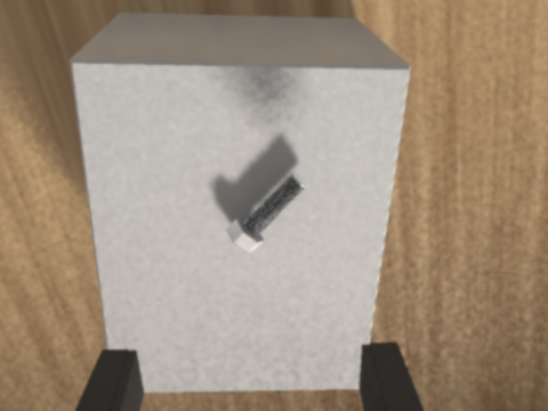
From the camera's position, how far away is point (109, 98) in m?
0.149

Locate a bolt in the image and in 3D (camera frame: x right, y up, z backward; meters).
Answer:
(265, 214), at (-0.002, -0.002, -0.160)

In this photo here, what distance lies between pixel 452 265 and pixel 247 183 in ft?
0.489

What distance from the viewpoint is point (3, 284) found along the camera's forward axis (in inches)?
10.32

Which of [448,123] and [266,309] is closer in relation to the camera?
[266,309]

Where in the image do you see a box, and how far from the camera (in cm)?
(210, 163), 15.9 cm

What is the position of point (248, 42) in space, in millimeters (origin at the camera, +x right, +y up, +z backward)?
(-8, 49, -170)

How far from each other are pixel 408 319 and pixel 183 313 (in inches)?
5.67

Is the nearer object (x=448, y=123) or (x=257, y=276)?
(x=257, y=276)

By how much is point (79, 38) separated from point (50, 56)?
14 mm

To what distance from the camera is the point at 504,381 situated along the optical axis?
312 millimetres

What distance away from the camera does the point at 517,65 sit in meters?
0.229

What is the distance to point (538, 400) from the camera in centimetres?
32.0

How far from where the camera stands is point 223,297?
181 mm

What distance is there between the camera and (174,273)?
6.91 inches

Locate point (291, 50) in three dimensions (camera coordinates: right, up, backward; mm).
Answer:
(5, 44, -162)

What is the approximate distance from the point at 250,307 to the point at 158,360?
38 millimetres

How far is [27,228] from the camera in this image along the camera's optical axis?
0.818ft
